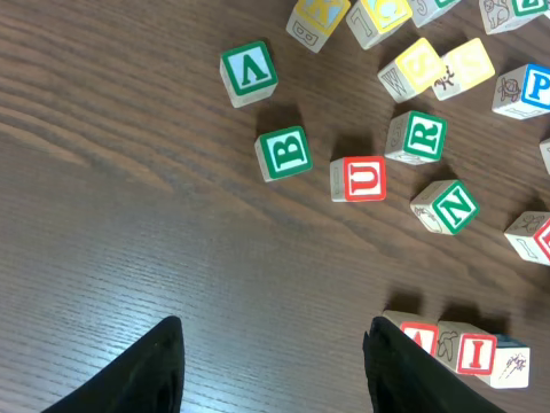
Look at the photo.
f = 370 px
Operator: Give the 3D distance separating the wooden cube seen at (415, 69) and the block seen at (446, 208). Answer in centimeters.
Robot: roughly 10.0 cm
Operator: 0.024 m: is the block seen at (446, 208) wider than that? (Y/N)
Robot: Y
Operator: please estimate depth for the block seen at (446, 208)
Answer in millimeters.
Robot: roughly 264 mm
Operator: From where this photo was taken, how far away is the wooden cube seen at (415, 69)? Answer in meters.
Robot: roughly 0.259 m
